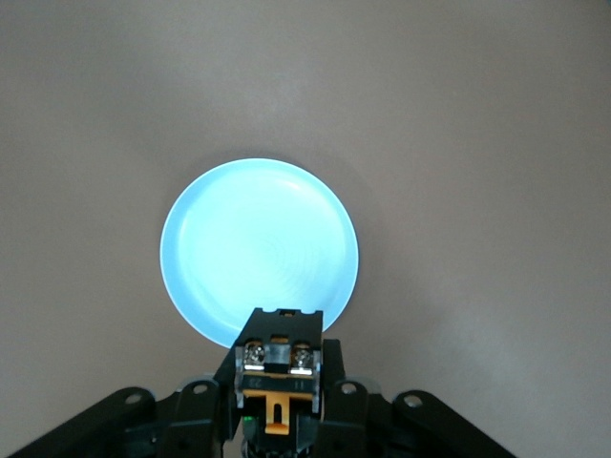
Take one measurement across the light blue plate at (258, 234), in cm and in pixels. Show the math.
Real size ≈ 18.5 cm
Opposite edges: (161, 266), (353, 231)
Apparent size = √((353 − 161)² + (266 − 231)²) = 195 px
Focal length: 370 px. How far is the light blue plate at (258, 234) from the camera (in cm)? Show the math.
Depth = focal length × real size ÷ apparent size = 370 × 18.5 ÷ 195 = 35.1 cm
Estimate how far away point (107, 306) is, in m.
0.376
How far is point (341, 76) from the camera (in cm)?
34.5
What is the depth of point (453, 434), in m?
0.094
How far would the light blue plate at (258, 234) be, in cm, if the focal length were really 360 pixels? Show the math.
Depth = focal length × real size ÷ apparent size = 360 × 18.5 ÷ 195 = 34.2 cm
